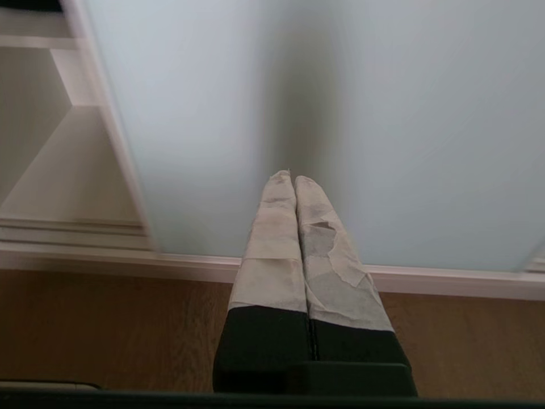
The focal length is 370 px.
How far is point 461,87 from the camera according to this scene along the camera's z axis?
52.3 cm

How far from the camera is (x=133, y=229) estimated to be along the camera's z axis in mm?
880

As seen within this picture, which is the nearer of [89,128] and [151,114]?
[151,114]

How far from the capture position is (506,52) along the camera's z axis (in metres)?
0.49

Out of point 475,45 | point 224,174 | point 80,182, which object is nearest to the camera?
point 475,45

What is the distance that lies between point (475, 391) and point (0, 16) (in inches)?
43.27

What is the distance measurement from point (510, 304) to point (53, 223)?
44.32 inches

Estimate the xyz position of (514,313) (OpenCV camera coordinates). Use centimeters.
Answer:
(57.5, 26.0, 90.1)

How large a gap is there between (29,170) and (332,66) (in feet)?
2.92

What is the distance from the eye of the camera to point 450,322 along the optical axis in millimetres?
869

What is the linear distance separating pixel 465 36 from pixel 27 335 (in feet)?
3.13

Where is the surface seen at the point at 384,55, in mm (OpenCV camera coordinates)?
(146, -195, 491)

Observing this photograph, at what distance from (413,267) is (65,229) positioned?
0.82 metres

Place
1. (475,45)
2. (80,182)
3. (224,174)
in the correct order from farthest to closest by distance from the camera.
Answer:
(80,182), (224,174), (475,45)

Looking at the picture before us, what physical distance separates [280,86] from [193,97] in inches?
5.01

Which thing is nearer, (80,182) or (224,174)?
(224,174)

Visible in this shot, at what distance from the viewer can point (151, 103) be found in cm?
54.5

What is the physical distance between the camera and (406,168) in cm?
64.0

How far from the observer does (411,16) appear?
1.493 ft

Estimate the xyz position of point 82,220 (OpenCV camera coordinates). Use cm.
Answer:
(-46.5, 3.8, 88.8)

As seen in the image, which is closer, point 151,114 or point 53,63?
point 151,114

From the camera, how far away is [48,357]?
740mm

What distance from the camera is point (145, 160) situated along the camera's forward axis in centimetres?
62.8
